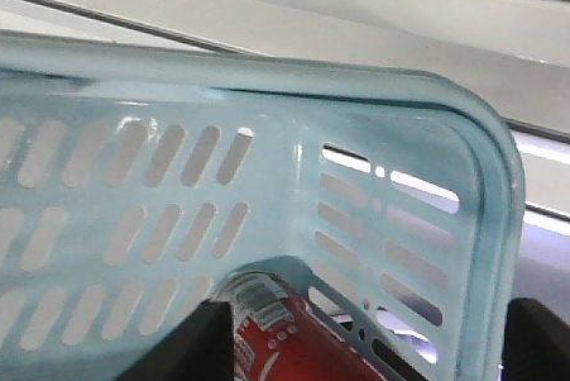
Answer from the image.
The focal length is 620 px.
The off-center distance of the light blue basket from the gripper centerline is 1.2 in to the left.
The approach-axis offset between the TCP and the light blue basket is 8.5 in.
